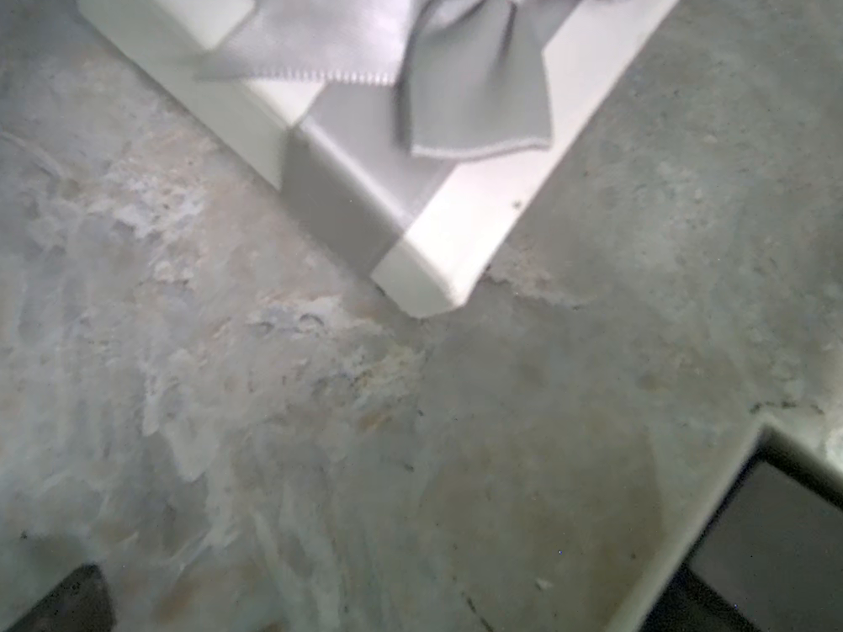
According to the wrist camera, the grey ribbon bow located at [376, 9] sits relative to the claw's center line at 8.2 cm up.
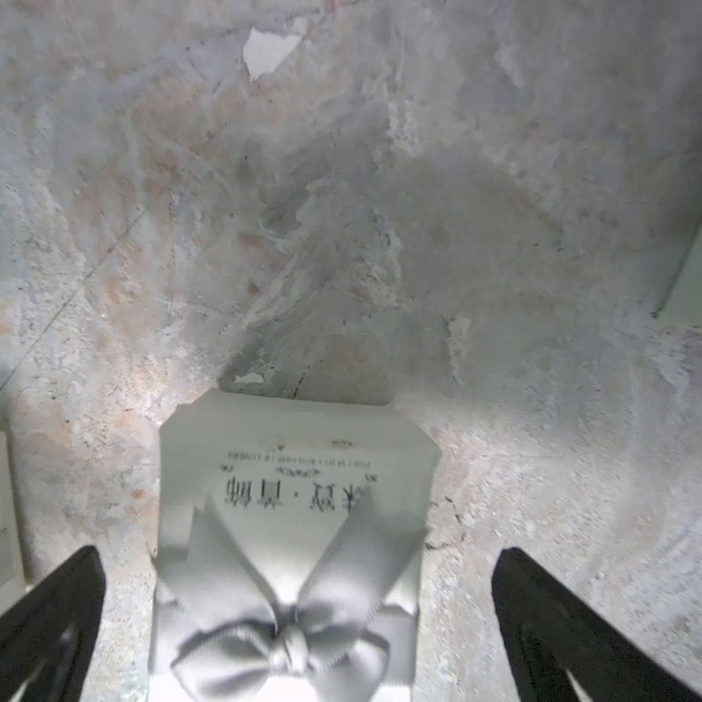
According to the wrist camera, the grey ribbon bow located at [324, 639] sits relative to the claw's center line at 2.0 cm down.
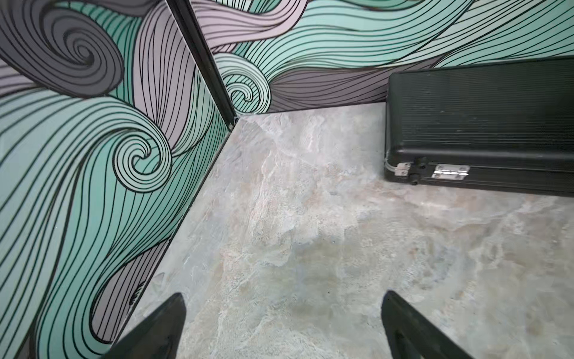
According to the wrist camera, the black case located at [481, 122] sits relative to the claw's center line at 3.8 cm up.
